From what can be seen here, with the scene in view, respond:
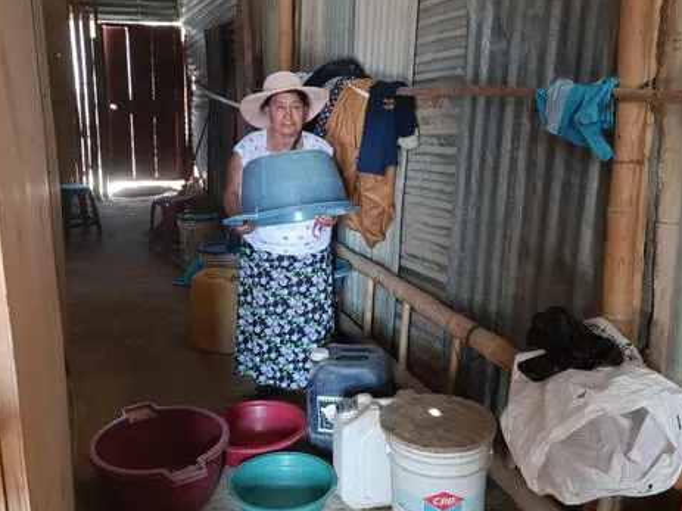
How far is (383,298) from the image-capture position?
404 centimetres

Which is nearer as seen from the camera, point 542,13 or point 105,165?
point 542,13

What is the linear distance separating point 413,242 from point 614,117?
1709 millimetres

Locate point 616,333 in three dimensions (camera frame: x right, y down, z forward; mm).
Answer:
(802, 226, 2002)

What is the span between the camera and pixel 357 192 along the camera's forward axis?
12.4ft

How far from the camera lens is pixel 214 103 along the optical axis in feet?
27.7

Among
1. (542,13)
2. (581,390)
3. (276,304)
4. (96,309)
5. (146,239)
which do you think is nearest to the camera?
(581,390)

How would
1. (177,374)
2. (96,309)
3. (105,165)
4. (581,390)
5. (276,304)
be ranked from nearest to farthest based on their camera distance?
1. (581,390)
2. (276,304)
3. (177,374)
4. (96,309)
5. (105,165)

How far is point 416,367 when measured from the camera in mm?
3607

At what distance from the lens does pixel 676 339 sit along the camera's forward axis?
2.01m

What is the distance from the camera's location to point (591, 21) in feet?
7.22

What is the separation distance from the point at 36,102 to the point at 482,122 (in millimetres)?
1839

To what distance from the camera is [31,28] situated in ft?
5.87

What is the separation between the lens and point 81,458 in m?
3.17

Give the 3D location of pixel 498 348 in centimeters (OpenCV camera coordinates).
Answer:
(61, 36, 265)

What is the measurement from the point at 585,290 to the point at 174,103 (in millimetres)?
10491

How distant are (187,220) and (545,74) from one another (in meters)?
4.68

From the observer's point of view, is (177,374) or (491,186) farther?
(177,374)

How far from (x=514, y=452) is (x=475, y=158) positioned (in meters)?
1.44

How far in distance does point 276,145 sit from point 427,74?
2.70ft

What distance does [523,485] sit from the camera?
2670 mm

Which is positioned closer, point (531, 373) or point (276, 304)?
point (531, 373)

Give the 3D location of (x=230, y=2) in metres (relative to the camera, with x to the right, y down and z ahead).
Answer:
(-1.18, -2.71, 7.20)
